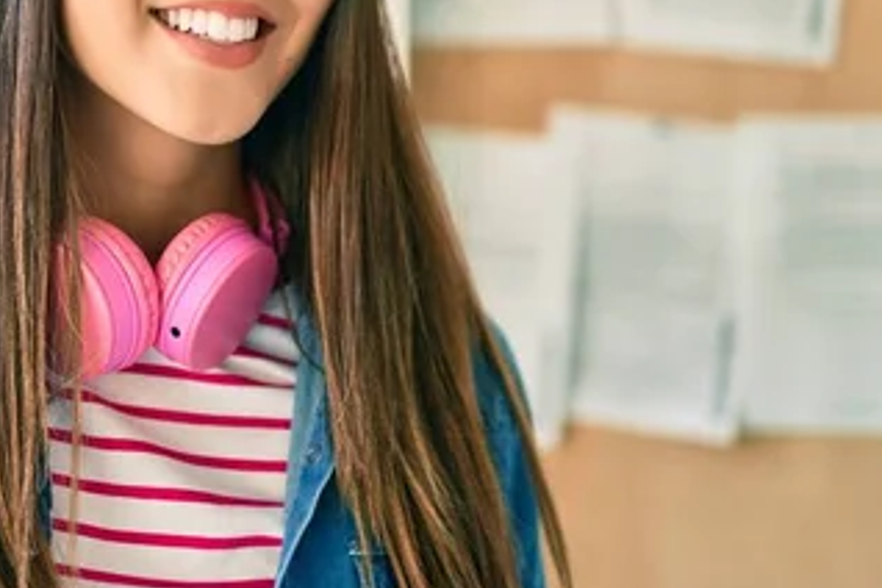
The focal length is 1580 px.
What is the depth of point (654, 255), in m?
1.810
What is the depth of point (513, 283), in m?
1.833
